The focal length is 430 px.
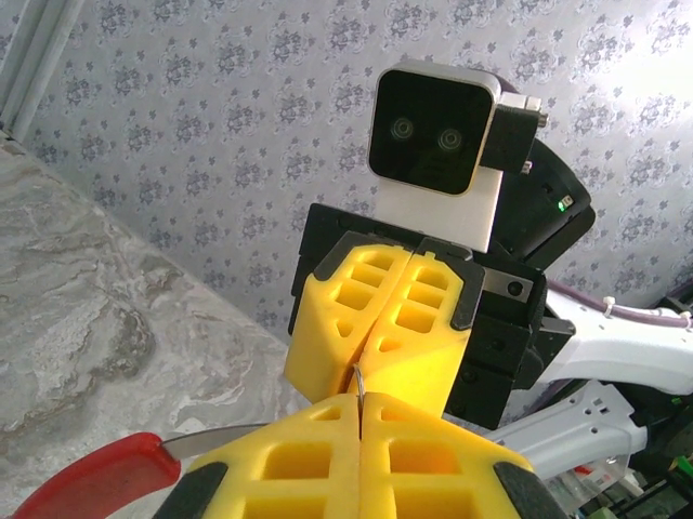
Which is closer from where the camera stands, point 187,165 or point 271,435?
point 271,435

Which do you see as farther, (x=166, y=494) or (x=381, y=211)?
(x=166, y=494)

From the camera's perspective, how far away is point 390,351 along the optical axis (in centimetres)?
10.8

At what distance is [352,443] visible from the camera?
6.9 cm

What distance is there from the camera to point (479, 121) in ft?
0.485

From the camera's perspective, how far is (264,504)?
0.059 metres

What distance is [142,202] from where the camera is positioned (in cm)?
72.4

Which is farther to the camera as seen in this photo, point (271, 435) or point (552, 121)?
point (552, 121)

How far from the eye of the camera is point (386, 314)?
120 mm

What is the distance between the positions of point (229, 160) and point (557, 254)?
558 millimetres

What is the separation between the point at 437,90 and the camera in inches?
5.78

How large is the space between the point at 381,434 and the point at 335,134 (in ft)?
2.049

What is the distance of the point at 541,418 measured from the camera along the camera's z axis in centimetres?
43.6

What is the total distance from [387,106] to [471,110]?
30 millimetres

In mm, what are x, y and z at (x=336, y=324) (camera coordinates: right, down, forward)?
(-4, 17, 114)

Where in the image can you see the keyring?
(360, 380)

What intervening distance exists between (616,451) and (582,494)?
471 millimetres

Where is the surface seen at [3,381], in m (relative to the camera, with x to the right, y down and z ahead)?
(-0.311, 0.108, 0.376)
